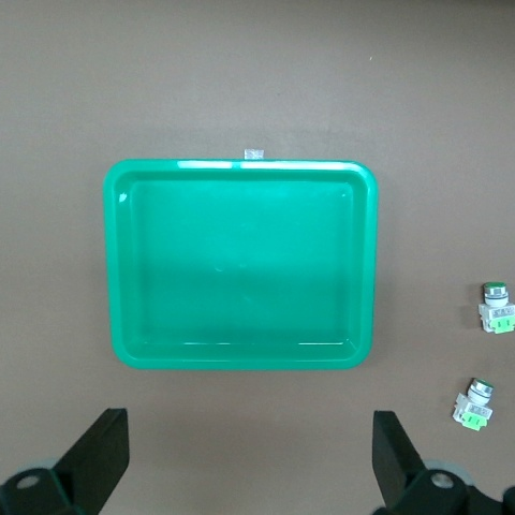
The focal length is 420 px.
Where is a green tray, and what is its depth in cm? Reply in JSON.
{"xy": [243, 264], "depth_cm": 54.3}
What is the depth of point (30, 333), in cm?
55.4
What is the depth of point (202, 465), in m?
0.589
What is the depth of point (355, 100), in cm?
51.4
